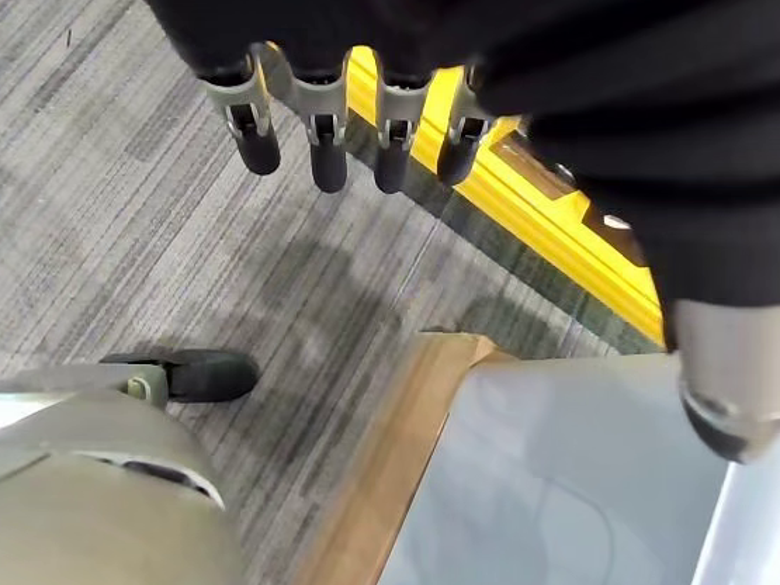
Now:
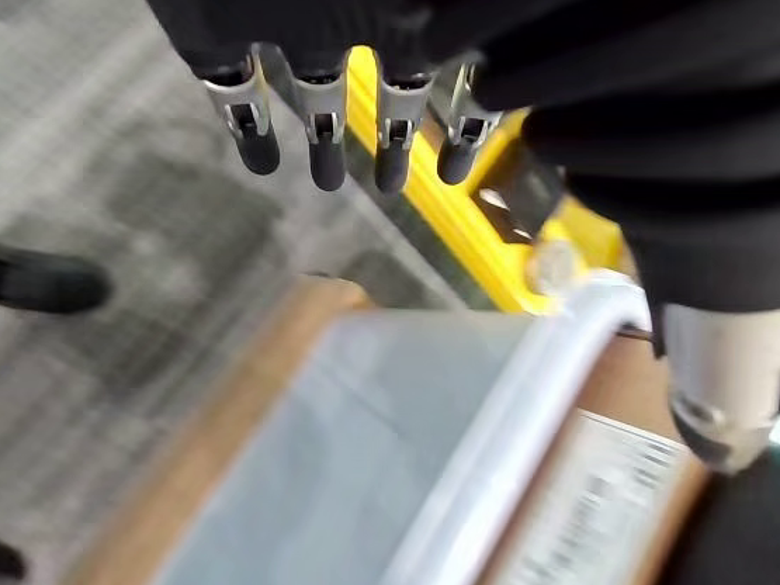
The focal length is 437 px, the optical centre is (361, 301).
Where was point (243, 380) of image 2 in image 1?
[379, 442]
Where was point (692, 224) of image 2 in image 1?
on the gripper
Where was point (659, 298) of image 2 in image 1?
on the gripper
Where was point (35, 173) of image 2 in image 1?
[185, 282]
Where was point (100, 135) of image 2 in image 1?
[231, 239]
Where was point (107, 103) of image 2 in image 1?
[233, 211]
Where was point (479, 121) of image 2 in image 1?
on the gripper
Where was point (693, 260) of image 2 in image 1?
on the gripper
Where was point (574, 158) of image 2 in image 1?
on the gripper
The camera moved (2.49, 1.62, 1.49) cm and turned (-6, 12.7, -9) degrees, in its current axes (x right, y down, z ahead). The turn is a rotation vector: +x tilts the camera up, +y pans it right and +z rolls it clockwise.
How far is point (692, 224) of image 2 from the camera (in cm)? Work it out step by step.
Same point in image 1: it moves with the camera, so can't triangulate
Depth by eye ≈ 6.3 cm
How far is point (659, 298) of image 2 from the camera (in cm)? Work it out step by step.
Same point in image 1: it moves with the camera, so can't triangulate
Depth by eye ≈ 9.7 cm
